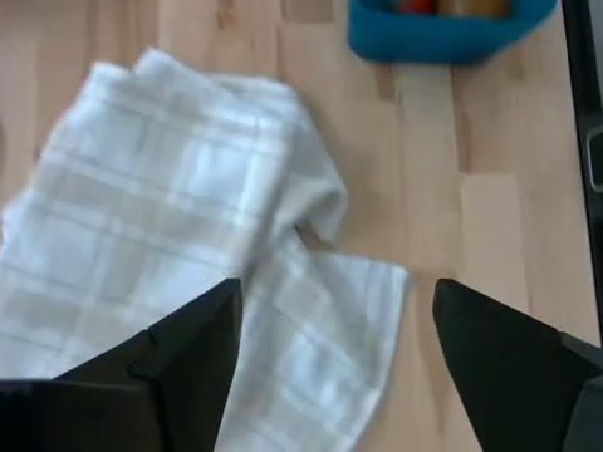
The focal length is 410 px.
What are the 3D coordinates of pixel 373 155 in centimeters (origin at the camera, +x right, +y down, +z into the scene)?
(5.4, -5.3, 30.1)

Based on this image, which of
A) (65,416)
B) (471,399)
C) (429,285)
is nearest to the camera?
(65,416)

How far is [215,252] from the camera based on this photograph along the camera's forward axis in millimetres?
270

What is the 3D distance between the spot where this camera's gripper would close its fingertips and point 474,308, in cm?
3.4

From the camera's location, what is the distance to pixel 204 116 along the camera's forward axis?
282 mm

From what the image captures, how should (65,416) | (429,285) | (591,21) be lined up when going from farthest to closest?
(591,21)
(429,285)
(65,416)

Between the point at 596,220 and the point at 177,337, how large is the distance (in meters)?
0.33

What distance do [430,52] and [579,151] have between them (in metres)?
0.14

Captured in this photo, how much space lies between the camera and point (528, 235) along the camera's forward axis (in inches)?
11.70

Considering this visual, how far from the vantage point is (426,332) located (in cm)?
28.7

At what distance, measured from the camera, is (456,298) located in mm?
93

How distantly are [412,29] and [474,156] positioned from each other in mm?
104

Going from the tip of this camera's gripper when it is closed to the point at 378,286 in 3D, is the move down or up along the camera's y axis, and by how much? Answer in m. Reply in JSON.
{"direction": "down", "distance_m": 0.023}

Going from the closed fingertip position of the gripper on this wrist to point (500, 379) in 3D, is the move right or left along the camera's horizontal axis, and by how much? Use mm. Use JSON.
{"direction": "right", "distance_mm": 26}

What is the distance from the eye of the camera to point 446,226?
296 mm

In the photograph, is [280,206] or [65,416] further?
[280,206]

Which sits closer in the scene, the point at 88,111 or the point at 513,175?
the point at 88,111

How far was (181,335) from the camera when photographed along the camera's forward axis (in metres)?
0.07

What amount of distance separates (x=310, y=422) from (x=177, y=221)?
162 millimetres

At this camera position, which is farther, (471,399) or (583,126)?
(583,126)

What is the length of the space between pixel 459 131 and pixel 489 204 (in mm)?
59

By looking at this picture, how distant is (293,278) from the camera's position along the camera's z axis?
27.4cm

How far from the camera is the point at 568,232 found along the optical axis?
0.30m

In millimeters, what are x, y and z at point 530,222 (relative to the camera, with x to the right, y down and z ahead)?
(171, -2, 298)

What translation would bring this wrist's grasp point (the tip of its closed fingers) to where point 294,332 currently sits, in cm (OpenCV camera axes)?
(-1.7, 5.2, 16.6)

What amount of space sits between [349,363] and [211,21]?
270mm

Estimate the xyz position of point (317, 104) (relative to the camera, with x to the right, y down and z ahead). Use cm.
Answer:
(1.2, -9.1, 30.5)
